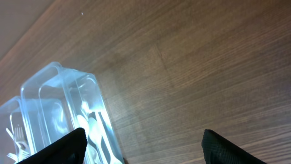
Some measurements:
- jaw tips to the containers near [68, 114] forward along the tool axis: 9.3 inches
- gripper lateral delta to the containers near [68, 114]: left: 7.7 inches
